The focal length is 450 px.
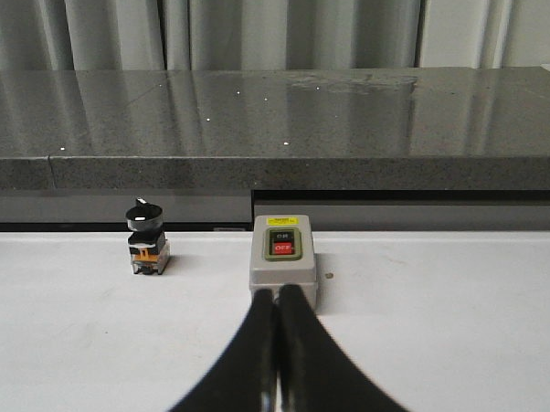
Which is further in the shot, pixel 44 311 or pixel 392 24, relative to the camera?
pixel 392 24

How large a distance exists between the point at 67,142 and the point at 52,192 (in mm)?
65

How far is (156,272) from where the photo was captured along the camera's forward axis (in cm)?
45.6

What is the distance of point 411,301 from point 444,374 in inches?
3.34

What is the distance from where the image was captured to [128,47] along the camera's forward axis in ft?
3.526

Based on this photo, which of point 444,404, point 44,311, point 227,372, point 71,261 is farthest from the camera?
point 71,261

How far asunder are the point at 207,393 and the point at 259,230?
14.50 inches

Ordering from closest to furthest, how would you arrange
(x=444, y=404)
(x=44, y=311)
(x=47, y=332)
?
(x=444, y=404), (x=47, y=332), (x=44, y=311)

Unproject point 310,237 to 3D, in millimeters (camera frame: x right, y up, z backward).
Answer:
(33, -29, -422)

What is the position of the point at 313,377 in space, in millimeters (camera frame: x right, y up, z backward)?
(6, -28, -73)

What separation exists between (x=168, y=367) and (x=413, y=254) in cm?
27.8

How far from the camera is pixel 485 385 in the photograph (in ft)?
1.067

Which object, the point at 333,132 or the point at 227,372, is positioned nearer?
the point at 227,372

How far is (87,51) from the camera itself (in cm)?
108.5

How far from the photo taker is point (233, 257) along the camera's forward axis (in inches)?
19.17

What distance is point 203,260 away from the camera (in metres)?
0.482

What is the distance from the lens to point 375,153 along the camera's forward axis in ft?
1.639

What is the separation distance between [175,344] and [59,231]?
0.267 metres

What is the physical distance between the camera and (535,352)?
1.163ft

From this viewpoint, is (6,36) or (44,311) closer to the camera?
(44,311)

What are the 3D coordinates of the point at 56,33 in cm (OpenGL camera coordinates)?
(-52.0, 41.0, -107.0)

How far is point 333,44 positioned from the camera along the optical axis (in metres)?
1.095

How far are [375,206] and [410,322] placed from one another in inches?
6.60
